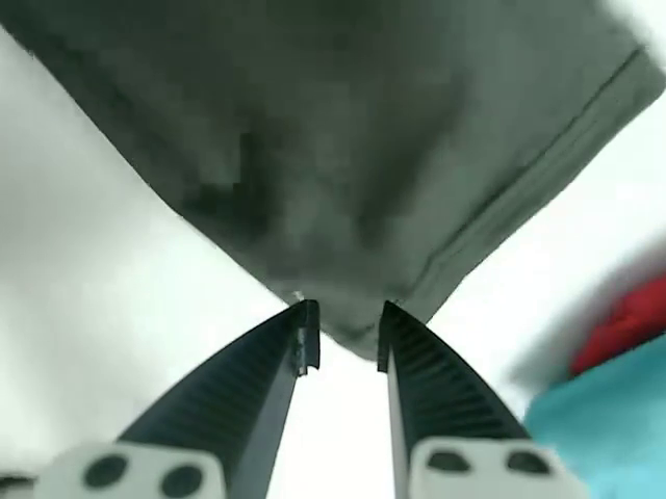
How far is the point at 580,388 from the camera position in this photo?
18.9 cm

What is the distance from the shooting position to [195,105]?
0.17 meters

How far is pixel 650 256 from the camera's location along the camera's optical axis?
19.3 cm

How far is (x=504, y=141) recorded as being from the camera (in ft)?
0.57

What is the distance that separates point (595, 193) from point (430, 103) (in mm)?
75

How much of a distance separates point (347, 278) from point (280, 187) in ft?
0.15

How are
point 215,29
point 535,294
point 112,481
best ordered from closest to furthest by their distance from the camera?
point 112,481, point 215,29, point 535,294

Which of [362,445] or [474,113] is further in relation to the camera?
[362,445]

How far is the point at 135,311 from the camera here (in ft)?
0.63

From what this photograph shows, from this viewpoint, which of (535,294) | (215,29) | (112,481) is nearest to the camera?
(112,481)

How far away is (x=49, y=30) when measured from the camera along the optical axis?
0.503 ft

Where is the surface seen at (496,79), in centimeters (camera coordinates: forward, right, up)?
(16.6, 5.4, 6.0)

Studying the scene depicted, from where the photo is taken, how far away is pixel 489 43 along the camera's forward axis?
161 mm

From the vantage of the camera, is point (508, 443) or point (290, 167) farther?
point (290, 167)

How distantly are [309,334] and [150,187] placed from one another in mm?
92

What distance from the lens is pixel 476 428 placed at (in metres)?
0.08

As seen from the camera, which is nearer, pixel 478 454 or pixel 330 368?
pixel 478 454

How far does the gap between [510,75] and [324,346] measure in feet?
0.42

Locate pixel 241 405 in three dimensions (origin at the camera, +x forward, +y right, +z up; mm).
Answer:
(92, -20, -30)

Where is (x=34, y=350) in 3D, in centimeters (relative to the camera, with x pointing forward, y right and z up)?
(19.6, -12.8, -4.2)

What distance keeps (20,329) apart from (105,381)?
4.0cm

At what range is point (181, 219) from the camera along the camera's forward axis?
0.588ft

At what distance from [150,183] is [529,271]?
0.501 feet
